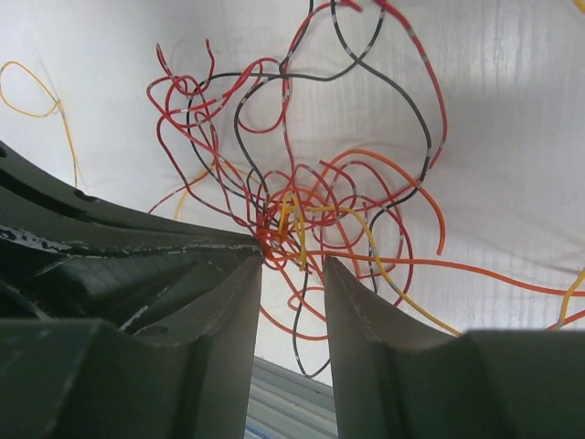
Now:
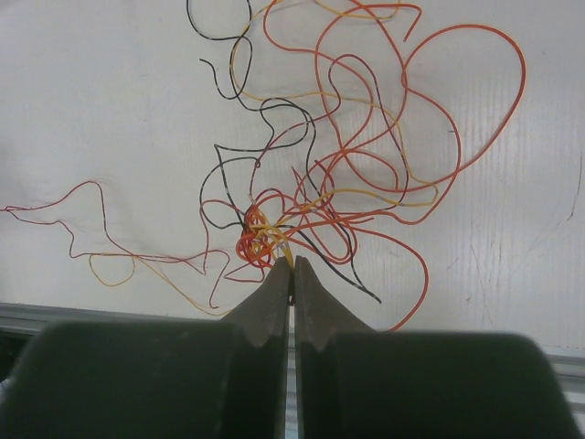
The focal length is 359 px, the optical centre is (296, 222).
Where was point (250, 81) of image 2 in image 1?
out of view
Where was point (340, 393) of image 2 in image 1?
on the gripper
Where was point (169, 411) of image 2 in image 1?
on the gripper
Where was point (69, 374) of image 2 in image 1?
on the gripper
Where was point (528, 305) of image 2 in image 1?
out of view
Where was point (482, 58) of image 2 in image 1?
out of view
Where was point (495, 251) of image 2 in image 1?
out of view
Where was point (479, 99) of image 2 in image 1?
out of view
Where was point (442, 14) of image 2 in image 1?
out of view
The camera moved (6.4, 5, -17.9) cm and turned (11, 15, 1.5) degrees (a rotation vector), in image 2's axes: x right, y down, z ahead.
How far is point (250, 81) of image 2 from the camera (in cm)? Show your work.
Match in image 1: out of view, so can't triangulate
Depth by eye ≈ 33.4 cm
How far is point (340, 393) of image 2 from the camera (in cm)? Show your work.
Match in image 1: it moves with the camera, so can't triangulate
Depth by eye ≈ 3.1 cm
